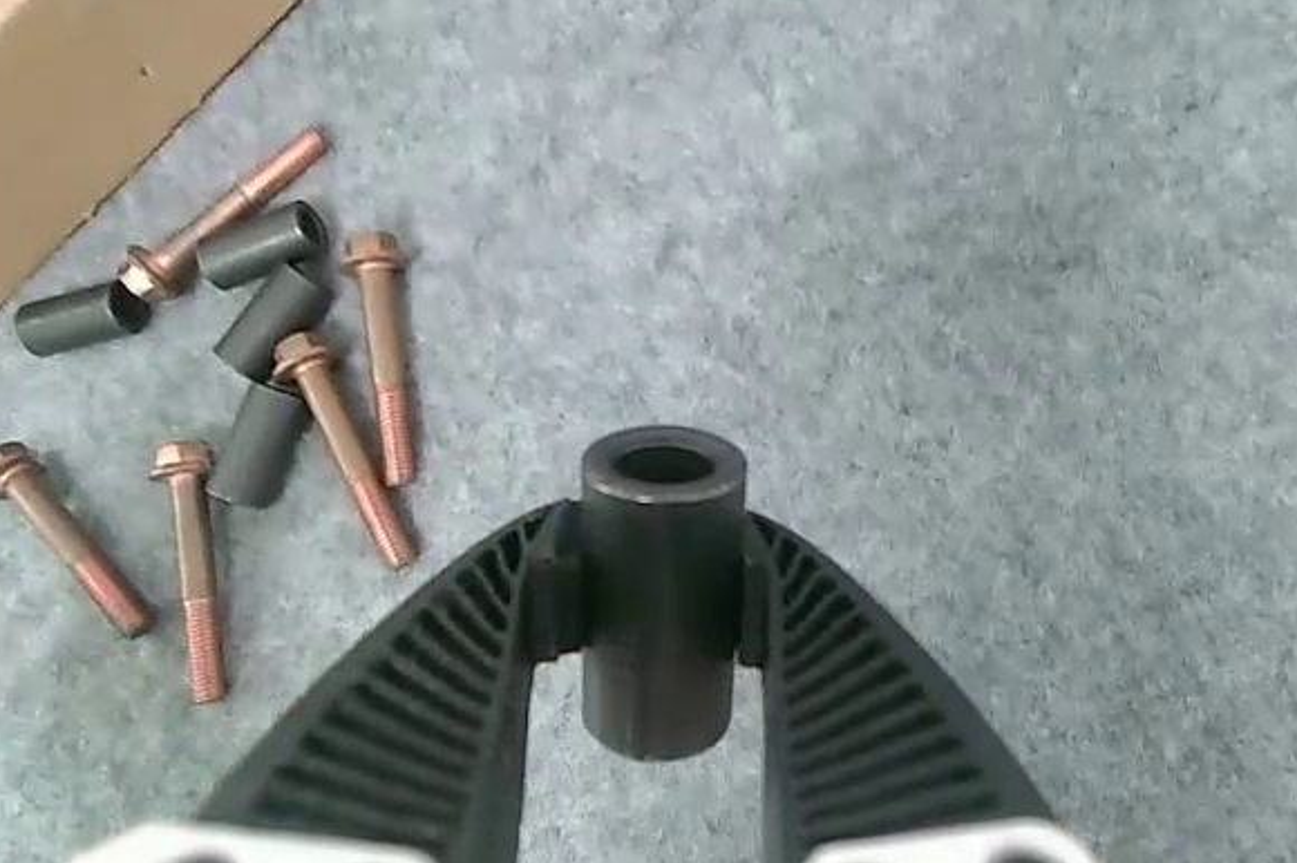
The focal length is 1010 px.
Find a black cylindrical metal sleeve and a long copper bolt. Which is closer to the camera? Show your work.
Black cylindrical metal sleeve: at (665, 488), depth ≈ 12.0 cm
Long copper bolt: at (303, 358), depth ≈ 29.2 cm
Comparison: 12.0 < 29.2
Closer: black cylindrical metal sleeve
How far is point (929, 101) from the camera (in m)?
0.288
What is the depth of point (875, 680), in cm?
9.9
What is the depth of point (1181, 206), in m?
0.268
